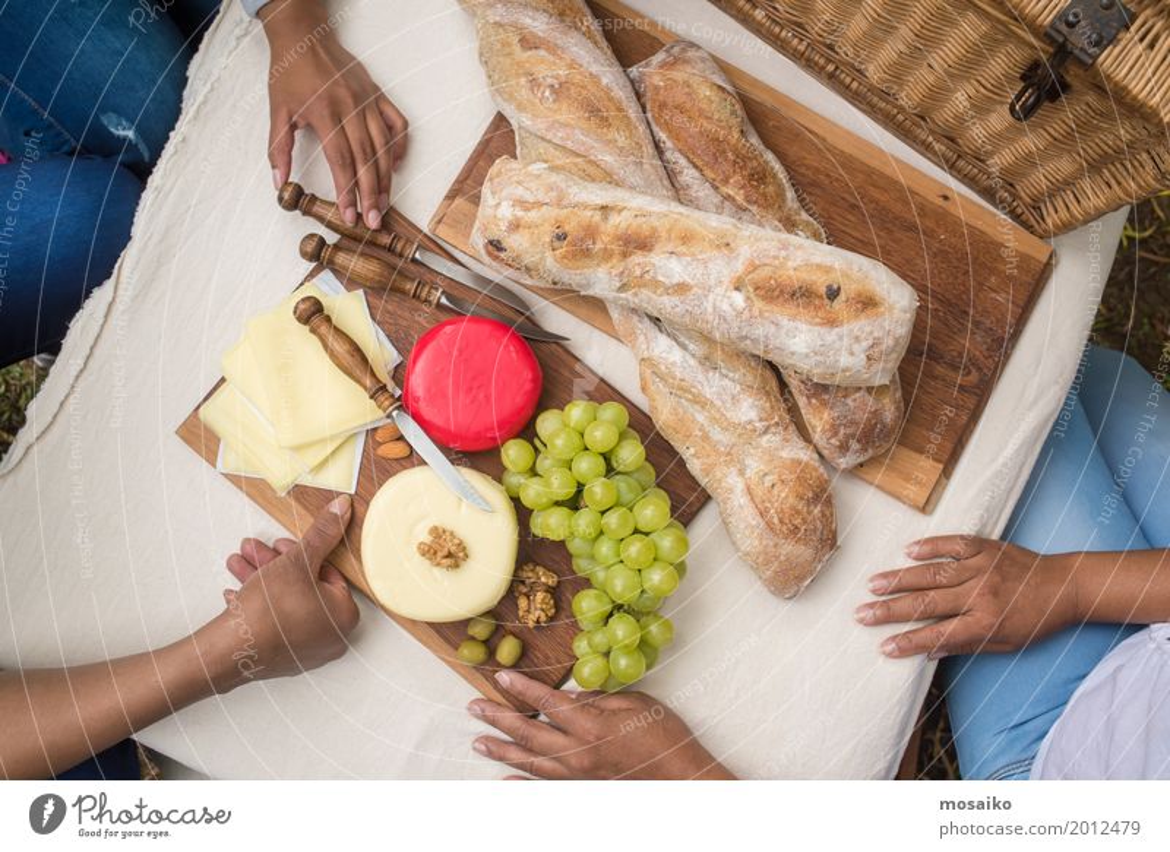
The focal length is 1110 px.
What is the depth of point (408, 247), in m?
0.911
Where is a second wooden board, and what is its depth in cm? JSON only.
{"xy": [533, 548], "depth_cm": 90.6}
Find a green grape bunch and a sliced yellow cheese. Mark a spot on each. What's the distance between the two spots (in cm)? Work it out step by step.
Green grape bunch: at (603, 534), depth ≈ 85.7 cm
Sliced yellow cheese: at (304, 370), depth ≈ 89.4 cm
Offset across the image ≈ 27.3 cm
Depth offset = 89.4 - 85.7 = 3.7 cm
Total distance = sqrt(offset across the image^2 + depth offset^2) = sqrt(27.3^2 + 3.7^2) = 27.5 cm
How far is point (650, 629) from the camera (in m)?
0.859
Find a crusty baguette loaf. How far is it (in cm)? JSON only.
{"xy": [699, 272], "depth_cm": 80.6}
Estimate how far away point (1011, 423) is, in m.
0.906
